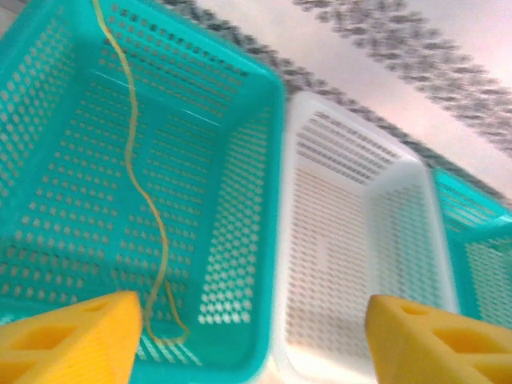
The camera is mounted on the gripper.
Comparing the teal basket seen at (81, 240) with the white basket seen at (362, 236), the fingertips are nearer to the teal basket.
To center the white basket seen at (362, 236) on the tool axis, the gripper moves 0.175 m to the right and 0.210 m down.
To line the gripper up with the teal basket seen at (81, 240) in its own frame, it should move 0.168 m to the left and 0.103 m down.
